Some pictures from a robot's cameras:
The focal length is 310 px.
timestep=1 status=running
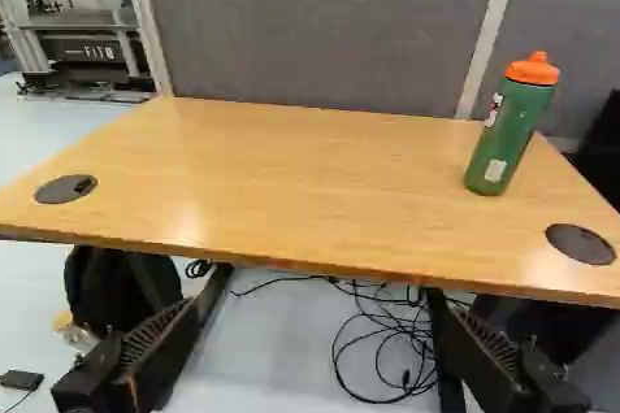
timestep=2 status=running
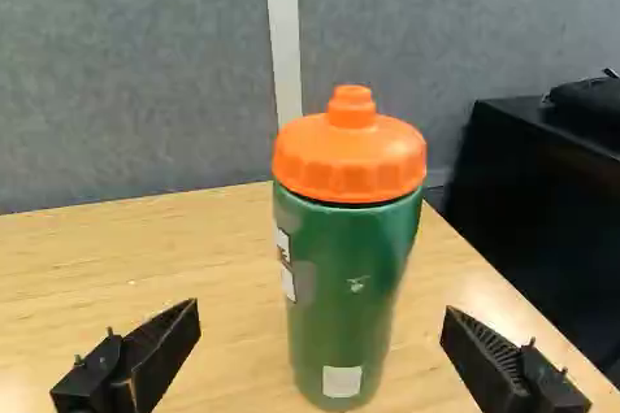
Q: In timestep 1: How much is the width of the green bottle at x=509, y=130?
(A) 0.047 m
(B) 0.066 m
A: B
